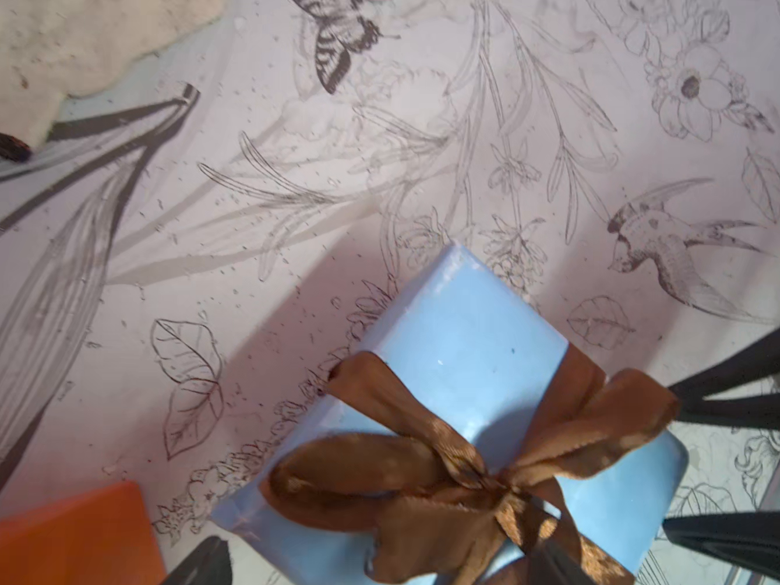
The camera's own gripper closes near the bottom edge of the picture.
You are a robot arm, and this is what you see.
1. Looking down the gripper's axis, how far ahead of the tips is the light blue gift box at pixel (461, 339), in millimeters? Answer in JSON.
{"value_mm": 71}
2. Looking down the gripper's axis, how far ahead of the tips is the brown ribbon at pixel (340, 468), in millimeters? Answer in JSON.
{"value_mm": 31}
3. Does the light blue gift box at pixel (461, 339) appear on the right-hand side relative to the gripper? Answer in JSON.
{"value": true}
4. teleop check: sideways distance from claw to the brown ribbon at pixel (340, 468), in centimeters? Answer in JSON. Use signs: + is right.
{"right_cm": -1.4}
